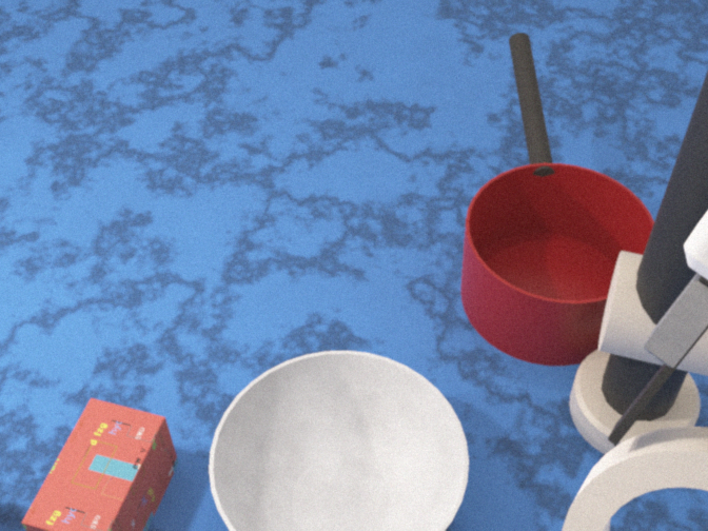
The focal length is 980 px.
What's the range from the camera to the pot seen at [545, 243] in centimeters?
The z-distance from the camera to the pot seen at [545, 243] is 97.8 centimetres.
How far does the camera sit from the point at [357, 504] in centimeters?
The point at [357, 504] sits 79.5 centimetres from the camera.
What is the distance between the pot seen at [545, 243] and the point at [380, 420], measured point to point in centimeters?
The actual distance between the pot seen at [545, 243] and the point at [380, 420] is close to 27.5 centimetres.
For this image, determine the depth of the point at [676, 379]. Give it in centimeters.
Judging by eye, the point at [676, 379] is 76.7 centimetres from the camera.
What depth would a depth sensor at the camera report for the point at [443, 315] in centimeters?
The depth of the point at [443, 315] is 92.5 centimetres.
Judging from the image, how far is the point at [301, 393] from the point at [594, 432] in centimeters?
Measured point to point, the point at [301, 393] and the point at [594, 432] are 24.7 centimetres apart.
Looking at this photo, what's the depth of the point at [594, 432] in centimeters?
In camera coordinates, the point at [594, 432] has a depth of 81.4 centimetres.
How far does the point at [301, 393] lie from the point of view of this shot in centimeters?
From the lens, the point at [301, 393] is about 82.0 centimetres away.
